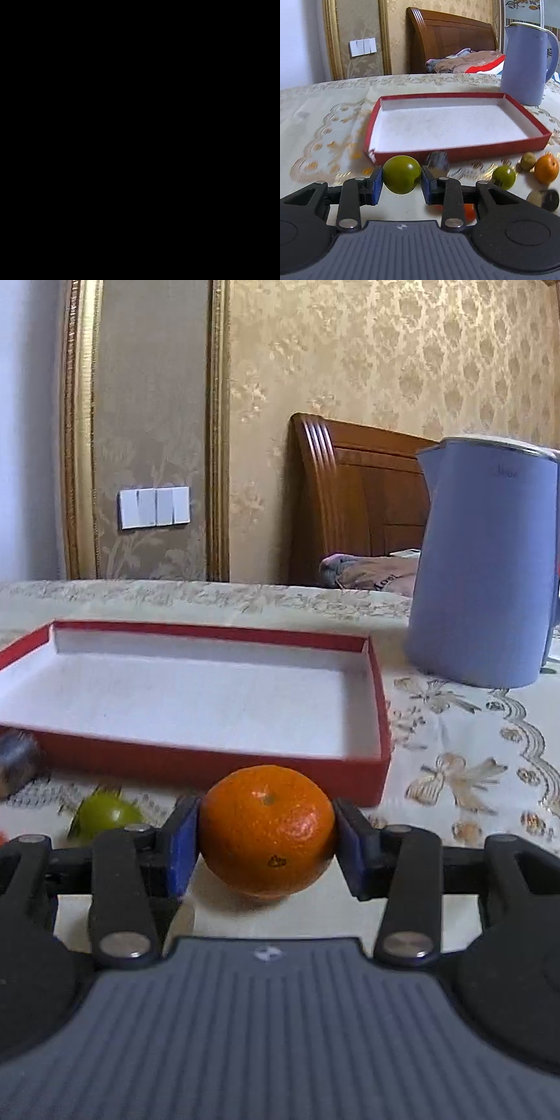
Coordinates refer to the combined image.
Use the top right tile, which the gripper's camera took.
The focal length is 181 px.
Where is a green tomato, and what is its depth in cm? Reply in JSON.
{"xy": [402, 177], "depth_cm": 13.5}
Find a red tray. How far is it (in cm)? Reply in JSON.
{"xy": [461, 151], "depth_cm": 24.4}
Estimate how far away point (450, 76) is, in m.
0.648
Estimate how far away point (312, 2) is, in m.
0.713
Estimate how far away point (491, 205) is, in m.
0.069
